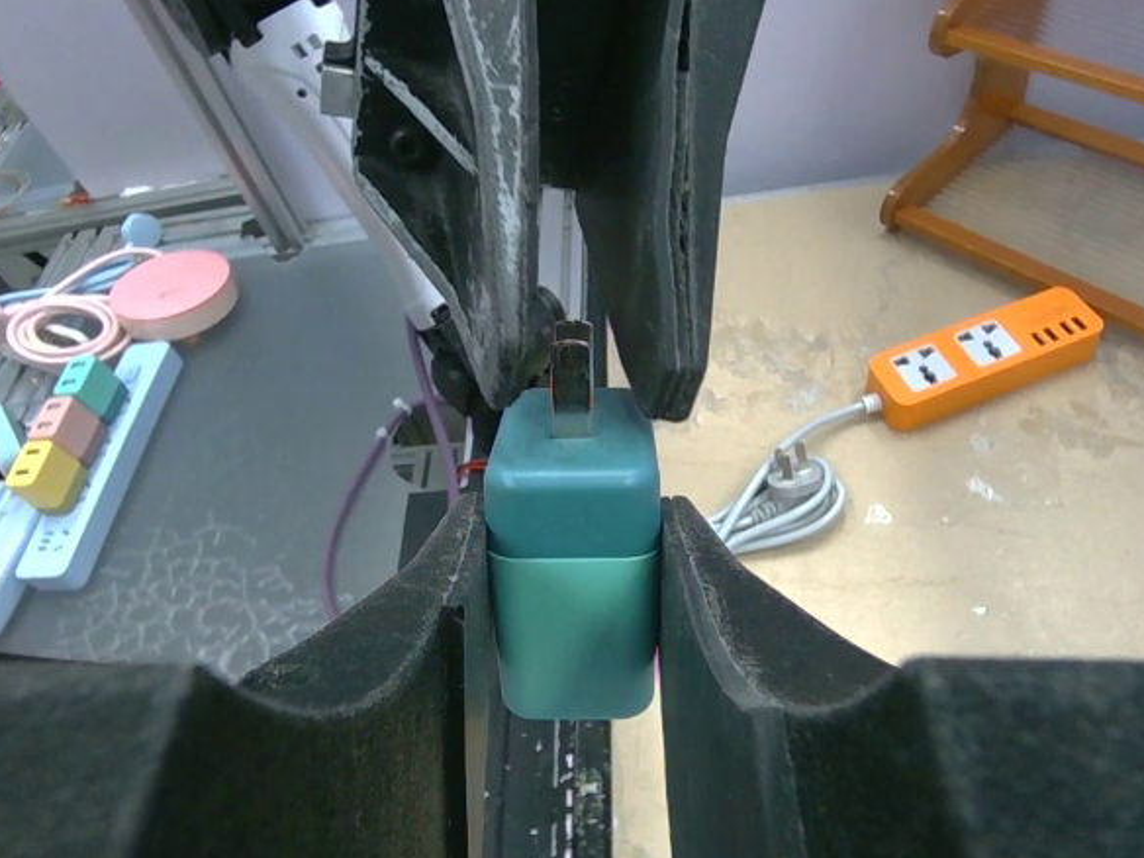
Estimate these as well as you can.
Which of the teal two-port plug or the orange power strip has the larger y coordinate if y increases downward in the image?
The teal two-port plug
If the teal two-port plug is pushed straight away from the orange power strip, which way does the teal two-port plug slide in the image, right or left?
Left
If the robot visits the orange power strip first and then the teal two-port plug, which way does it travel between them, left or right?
Left
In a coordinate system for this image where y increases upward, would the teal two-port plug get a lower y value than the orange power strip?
Yes
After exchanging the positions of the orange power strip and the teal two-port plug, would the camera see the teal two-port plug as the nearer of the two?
No
